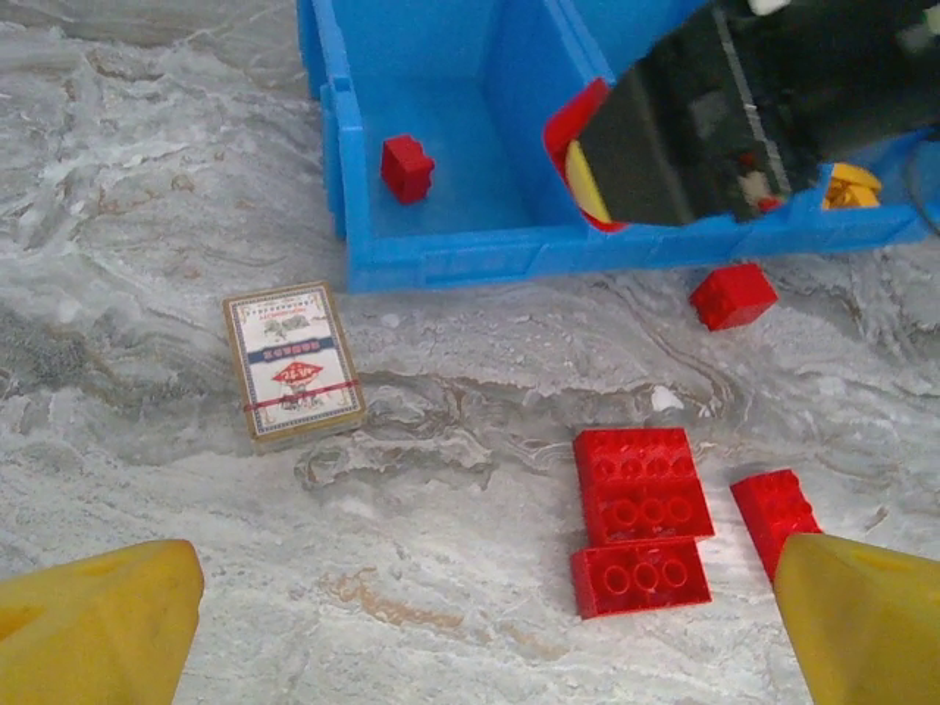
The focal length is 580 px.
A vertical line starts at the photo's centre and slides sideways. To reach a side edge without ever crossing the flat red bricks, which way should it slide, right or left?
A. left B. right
A

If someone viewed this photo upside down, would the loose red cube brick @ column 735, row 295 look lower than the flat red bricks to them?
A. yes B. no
A

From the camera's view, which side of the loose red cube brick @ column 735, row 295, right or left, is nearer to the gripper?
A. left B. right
A

